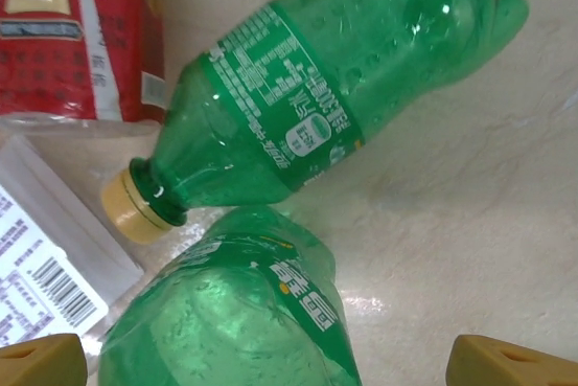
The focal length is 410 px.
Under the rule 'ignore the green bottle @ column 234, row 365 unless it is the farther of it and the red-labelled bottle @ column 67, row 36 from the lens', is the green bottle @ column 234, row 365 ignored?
yes
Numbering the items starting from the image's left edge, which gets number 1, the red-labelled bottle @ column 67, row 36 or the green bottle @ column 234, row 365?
the red-labelled bottle
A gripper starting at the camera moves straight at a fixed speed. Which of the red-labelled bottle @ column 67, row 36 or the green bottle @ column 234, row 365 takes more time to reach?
the red-labelled bottle
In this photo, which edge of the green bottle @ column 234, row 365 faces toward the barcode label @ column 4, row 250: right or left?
left
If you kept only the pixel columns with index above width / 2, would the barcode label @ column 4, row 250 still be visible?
no
